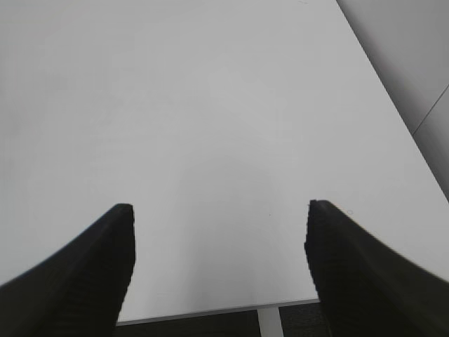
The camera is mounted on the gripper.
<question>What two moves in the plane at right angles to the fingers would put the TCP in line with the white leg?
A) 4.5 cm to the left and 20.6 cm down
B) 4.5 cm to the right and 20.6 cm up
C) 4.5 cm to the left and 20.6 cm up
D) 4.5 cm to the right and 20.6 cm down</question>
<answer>D</answer>
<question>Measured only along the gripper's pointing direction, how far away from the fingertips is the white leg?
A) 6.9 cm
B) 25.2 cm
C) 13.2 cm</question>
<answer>C</answer>
